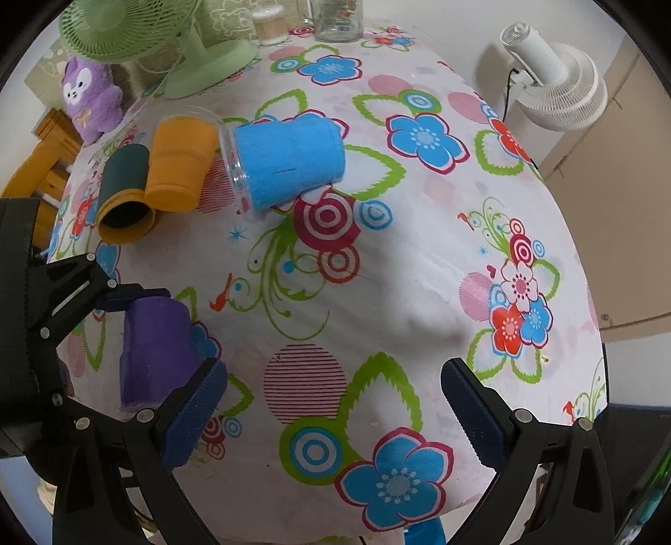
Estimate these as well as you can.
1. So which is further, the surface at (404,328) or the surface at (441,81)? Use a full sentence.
Of the surface at (404,328) and the surface at (441,81), the more remote from the camera is the surface at (441,81).
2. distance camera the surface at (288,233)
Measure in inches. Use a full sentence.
The range from the camera to the surface at (288,233) is 7.6 inches.
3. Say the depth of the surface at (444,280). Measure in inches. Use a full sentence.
The camera depth at the surface at (444,280) is 6.9 inches.
